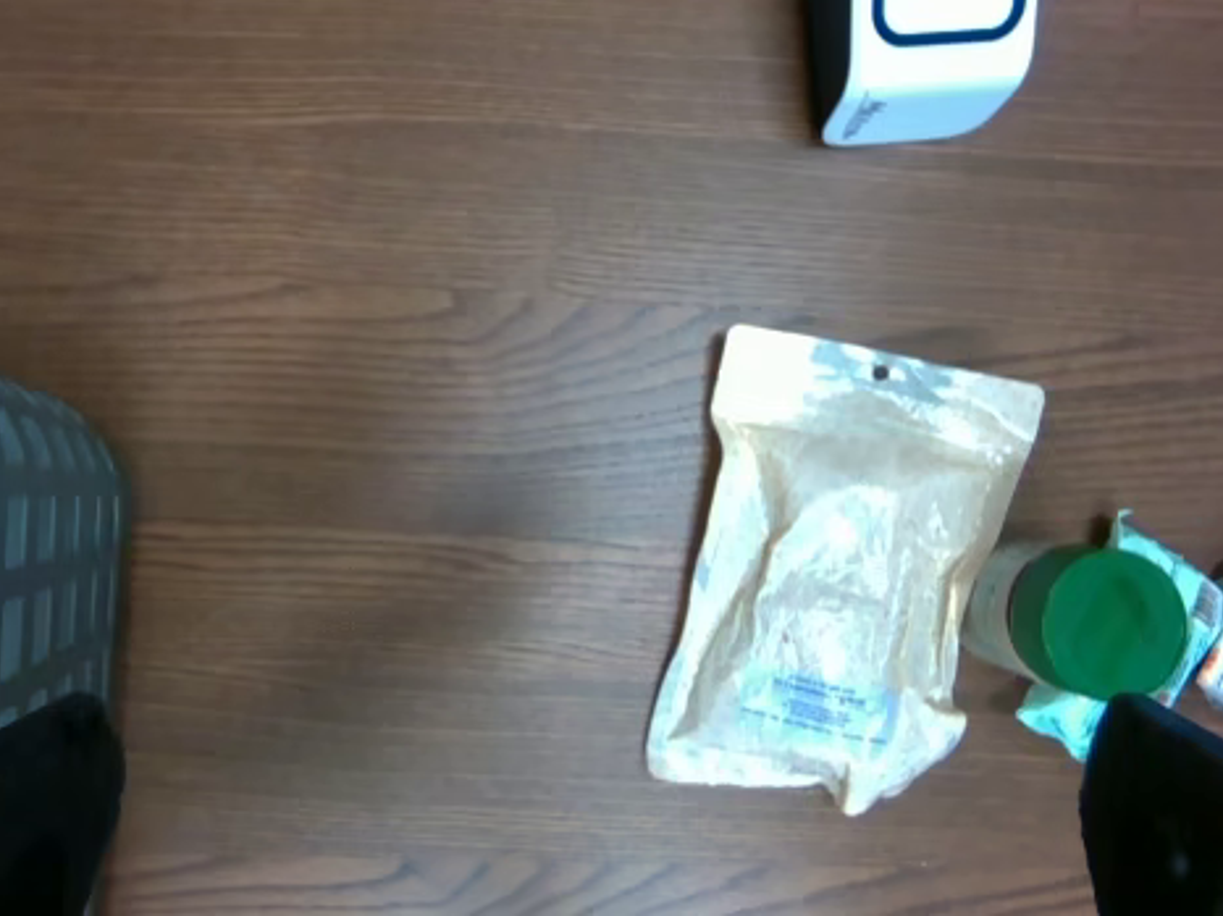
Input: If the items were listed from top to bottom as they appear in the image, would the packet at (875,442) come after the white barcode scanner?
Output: Yes.
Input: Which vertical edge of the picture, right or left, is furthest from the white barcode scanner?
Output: Left.
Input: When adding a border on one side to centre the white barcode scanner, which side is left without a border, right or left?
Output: Left.
